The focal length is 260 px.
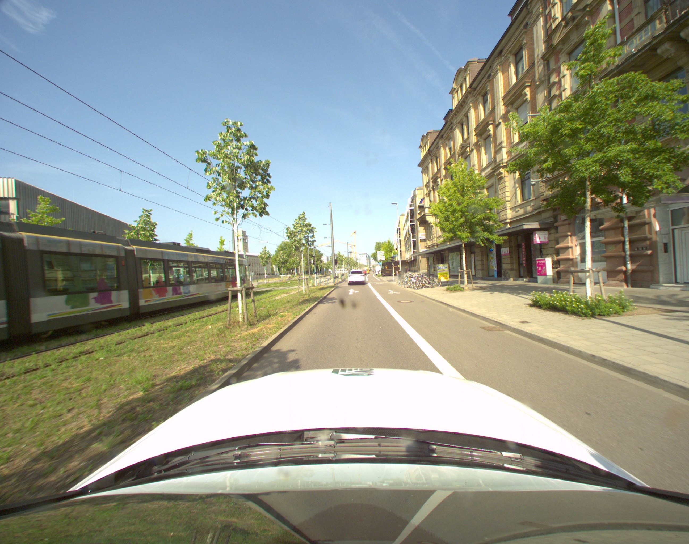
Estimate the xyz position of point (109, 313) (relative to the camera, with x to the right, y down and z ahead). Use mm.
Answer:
(-8424, 1497, 9054)

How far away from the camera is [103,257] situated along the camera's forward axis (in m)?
9.02

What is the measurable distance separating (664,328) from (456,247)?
2269 centimetres

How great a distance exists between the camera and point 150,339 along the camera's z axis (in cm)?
664

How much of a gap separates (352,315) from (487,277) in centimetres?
1701

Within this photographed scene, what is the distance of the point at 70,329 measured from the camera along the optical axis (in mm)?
8256

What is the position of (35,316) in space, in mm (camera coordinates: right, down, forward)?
(-8472, 1221, 6956)

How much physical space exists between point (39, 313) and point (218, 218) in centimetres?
543

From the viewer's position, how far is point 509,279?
1831 centimetres

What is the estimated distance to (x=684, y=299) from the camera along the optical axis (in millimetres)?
7274

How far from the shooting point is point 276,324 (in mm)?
7010

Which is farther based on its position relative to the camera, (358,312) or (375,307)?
(375,307)

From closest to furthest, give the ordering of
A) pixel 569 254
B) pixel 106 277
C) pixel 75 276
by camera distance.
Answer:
pixel 75 276, pixel 106 277, pixel 569 254

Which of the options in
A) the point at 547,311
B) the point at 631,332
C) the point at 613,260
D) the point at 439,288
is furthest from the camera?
the point at 439,288

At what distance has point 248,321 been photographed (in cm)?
721

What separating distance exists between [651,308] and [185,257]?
17928 millimetres

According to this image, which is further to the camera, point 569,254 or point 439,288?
point 439,288

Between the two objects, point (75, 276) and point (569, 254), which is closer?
point (75, 276)

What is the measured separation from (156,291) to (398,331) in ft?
35.7

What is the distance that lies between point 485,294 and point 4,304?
15.8m

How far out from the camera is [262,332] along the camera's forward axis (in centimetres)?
621

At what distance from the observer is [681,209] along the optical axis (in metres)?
9.71

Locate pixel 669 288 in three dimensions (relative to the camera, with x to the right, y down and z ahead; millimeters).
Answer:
(11591, 641, 9332)
